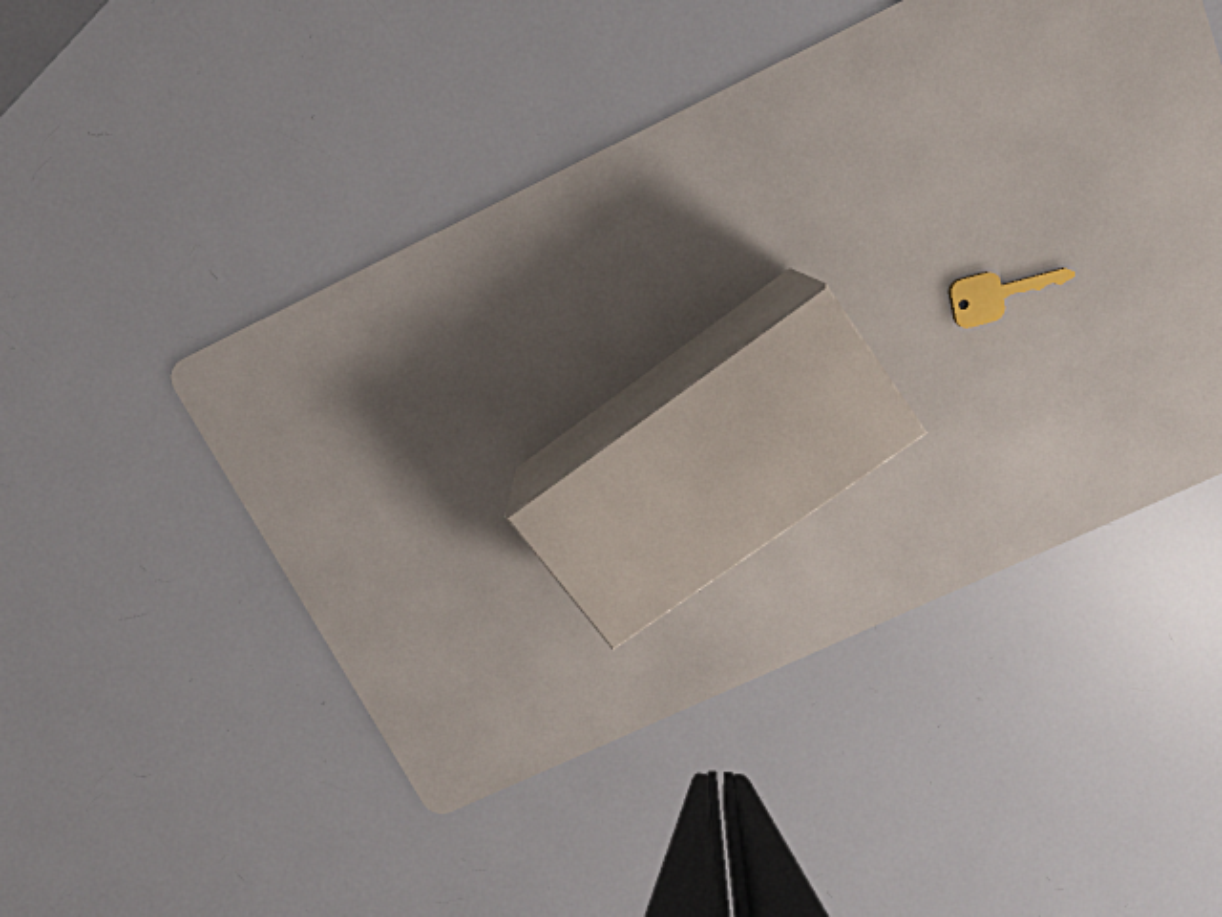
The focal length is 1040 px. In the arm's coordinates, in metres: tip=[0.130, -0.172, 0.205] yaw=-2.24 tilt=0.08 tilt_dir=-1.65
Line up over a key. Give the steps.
Key: at (991, 295)
Going straight down, the gripper lands at: (642, 432)
Gap right in the picture ≈ 0.138 m
Gap up in the picture ≈ 0.038 m
Picture right, in the arm's axes = (cos(yaw), sin(yaw)) = (cos(-2.24), sin(-2.24)) = (-0.620, -0.784)
Picture up, in the arm's axes = (-sin(yaw), cos(yaw)) = (0.784, -0.620)
Move = gap right * picture right + gap up * picture up = 0.138 * (-0.620, -0.784) + 0.038 * (0.784, -0.620) = (-0.056, -0.132) m
Goal = tip + move = (0.130, -0.172) + (-0.056, -0.132) = (0.074, -0.304) m
Distance to move = sqrt((-0.056)^2 + (-0.132)^2) = 0.143 m
Lined up to begin with (within 0.02 m)? 0.143 >= 0.02, so no
